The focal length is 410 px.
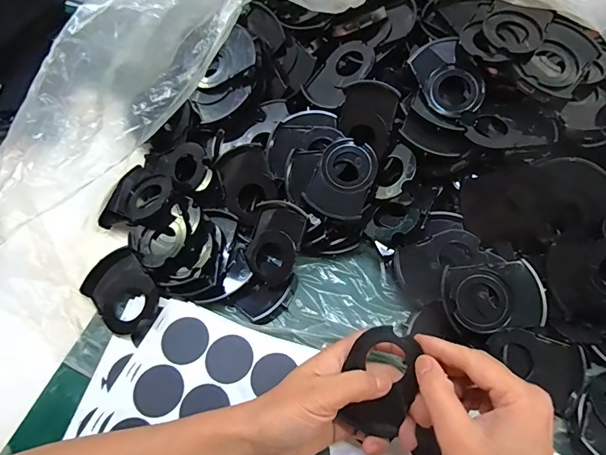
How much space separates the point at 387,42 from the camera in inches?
16.24

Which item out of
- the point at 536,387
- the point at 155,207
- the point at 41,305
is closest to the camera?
the point at 536,387

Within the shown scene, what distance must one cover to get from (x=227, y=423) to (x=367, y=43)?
0.368m

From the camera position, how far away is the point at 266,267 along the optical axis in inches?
16.20

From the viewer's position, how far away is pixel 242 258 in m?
0.400

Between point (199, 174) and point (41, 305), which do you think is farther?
point (199, 174)

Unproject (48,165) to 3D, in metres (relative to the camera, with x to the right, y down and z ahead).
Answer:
(-0.196, -0.047, 0.325)

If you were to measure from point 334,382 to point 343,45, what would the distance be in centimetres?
32.9

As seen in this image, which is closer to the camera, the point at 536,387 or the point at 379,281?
the point at 536,387

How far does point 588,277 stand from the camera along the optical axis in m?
0.325

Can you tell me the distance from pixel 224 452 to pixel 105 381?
0.133 meters

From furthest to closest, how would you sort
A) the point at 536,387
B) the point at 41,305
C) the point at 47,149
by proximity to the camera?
the point at 41,305 > the point at 47,149 > the point at 536,387

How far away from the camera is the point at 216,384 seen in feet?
1.125

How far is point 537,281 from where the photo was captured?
1.114 ft

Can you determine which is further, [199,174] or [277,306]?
[199,174]

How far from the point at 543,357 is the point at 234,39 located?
0.474 metres

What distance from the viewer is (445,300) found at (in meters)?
0.346

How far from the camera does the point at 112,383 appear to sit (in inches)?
13.65

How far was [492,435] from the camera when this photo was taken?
23.5 cm

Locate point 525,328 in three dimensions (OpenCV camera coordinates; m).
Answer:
(0.184, 0.083, 0.333)

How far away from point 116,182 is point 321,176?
215 millimetres

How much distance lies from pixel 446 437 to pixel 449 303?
121 millimetres

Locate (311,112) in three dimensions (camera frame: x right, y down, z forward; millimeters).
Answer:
(9, -115, 409)
